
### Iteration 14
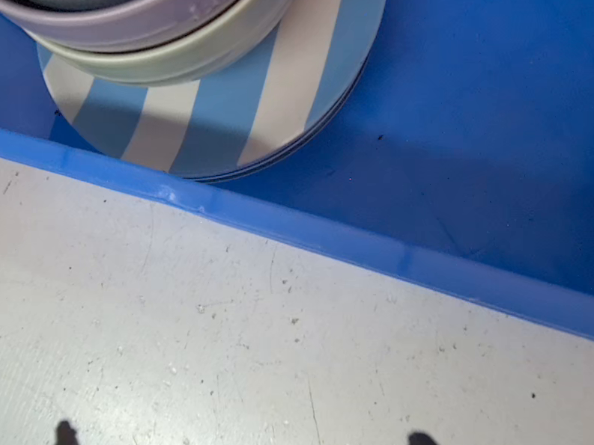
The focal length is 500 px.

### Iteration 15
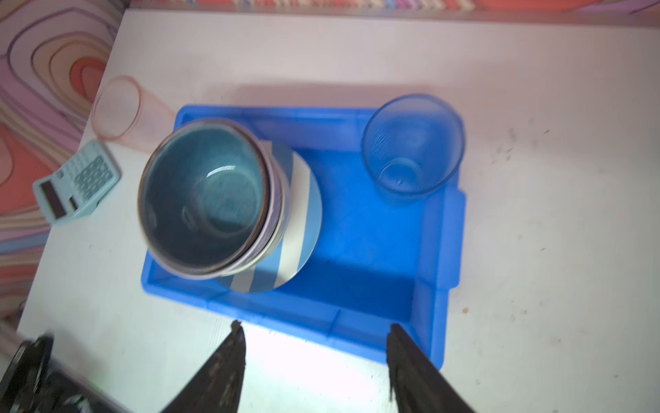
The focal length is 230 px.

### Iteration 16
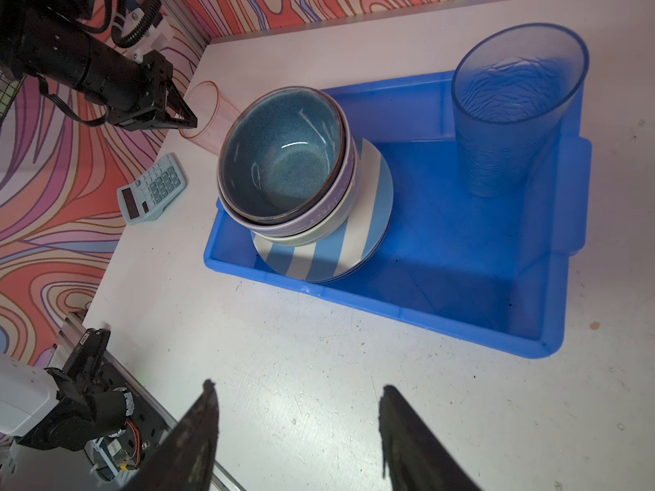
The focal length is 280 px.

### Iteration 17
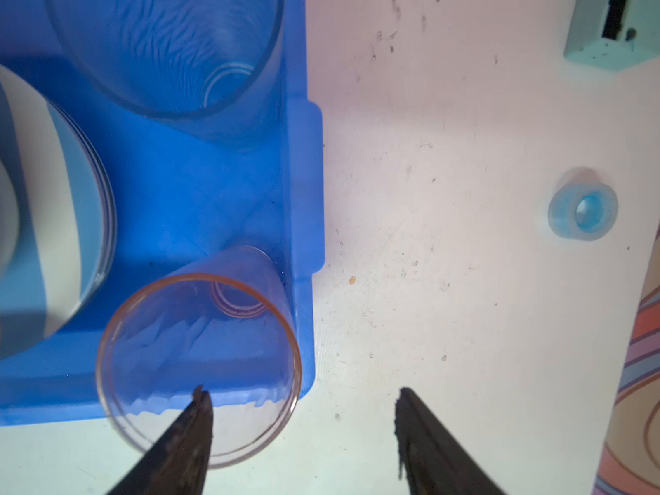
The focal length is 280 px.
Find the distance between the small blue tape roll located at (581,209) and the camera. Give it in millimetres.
about 297 mm
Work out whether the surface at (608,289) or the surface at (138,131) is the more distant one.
the surface at (608,289)
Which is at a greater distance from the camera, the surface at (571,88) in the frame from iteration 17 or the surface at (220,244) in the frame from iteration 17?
the surface at (571,88) in the frame from iteration 17
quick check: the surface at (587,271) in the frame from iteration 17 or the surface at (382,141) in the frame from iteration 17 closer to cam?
the surface at (382,141) in the frame from iteration 17
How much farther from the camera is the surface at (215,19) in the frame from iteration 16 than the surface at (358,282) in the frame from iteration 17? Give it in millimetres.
378 mm
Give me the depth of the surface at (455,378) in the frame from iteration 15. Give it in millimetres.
about 285 mm
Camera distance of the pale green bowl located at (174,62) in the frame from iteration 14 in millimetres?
about 198 mm
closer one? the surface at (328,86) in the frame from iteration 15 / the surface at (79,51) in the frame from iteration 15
the surface at (328,86) in the frame from iteration 15
